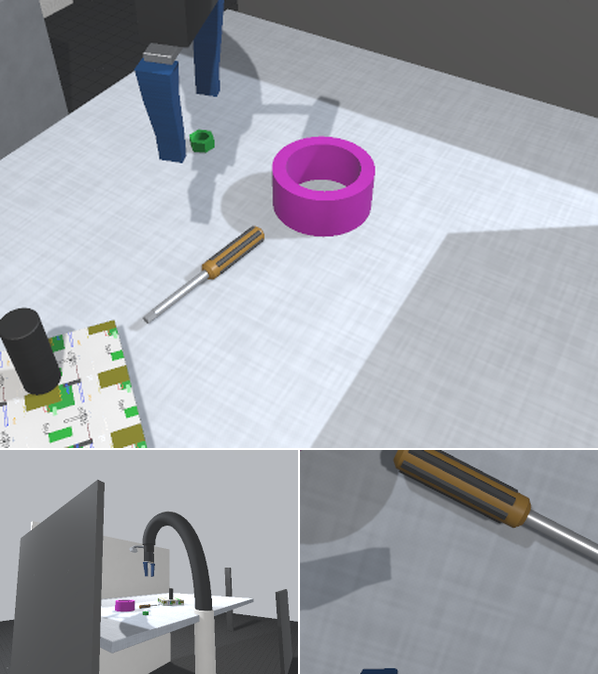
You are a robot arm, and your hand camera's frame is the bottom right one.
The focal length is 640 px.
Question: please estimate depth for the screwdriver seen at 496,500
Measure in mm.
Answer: 320

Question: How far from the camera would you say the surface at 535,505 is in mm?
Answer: 338

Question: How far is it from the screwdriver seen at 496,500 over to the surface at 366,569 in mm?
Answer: 87

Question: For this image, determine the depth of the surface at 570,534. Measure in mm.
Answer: 330

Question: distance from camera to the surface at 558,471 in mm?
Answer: 331

